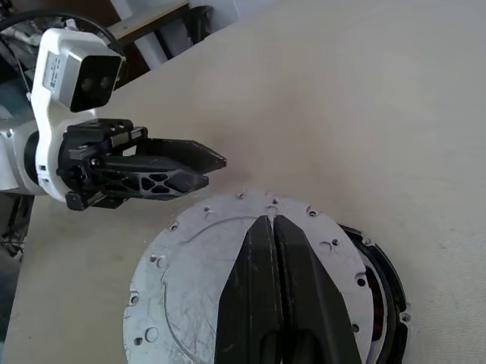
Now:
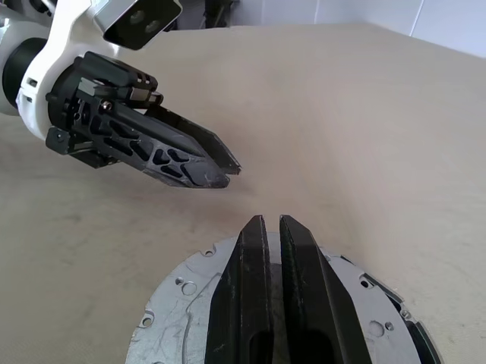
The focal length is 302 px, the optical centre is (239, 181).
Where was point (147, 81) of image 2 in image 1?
[121, 126]
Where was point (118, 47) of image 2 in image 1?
[95, 109]
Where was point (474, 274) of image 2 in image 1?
[454, 182]
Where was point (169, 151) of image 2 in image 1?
[151, 176]
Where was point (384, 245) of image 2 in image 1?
[366, 185]
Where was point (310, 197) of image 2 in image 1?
[295, 167]
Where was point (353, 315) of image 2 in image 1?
on the gripper
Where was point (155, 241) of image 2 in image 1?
hidden
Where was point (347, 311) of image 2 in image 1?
on the gripper
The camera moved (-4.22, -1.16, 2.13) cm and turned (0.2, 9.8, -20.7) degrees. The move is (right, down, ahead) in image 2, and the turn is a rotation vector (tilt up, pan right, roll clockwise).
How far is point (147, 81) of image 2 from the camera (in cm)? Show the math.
Same point in image 1: (121, 126)
Lens distortion: small
Without the rotation = (121, 126) rotated by (-0.2, -9.8, 20.7) degrees = (88, 72)
Disparity in x = 88 - 147 = -59 px
Pixels from centre = 88 - 239 = -151 px
Depth = (focal length · move right - pixels from centre · move ahead) / disparity = (302 · (-4.22) - (-151) · 2.13) / (-59) = (-1274.44 - (-321.63)) / (-59) = -952.81 / (-59) = 16.1 cm
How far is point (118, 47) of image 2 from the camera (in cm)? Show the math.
Same point in image 1: (95, 109)
Lens distortion: small
Without the rotation = (95, 109) rotated by (-0.2, -9.8, 20.7) degrees = (66, 43)
Disparity in x = 66 - 118 = -52 px
Pixels from centre = 66 - 239 = -173 px
Depth = (focal length · move right - pixels from centre · move ahead) / disparity = (302 · (-4.22) - (-173) · 2.13) / (-52) = (-1274.44 - (-368.49)) / (-52) = -905.95 / (-52) = 17.4 cm
